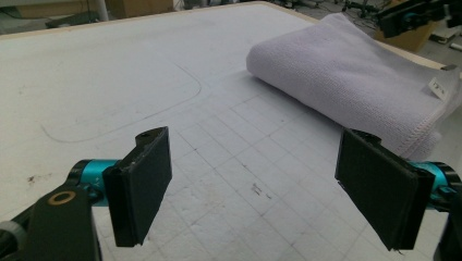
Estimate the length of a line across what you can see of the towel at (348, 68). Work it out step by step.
Physical size: about 16.5 cm
Opposite edges: (286, 35), (442, 119)
Apparent size = sqrt((442 - 286)^2 + (119 - 35)^2) = 177 px
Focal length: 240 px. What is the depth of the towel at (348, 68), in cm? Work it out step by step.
Distance from the camera = focal length * physical size / apparent size = 240 * 16.5 / 177 = 22.4 cm
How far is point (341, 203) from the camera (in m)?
0.16
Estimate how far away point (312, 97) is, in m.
0.23
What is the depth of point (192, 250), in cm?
13.0
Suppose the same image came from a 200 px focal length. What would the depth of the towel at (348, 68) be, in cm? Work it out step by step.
Distance from the camera = focal length * physical size / apparent size = 200 * 16.5 / 177 = 18.6 cm
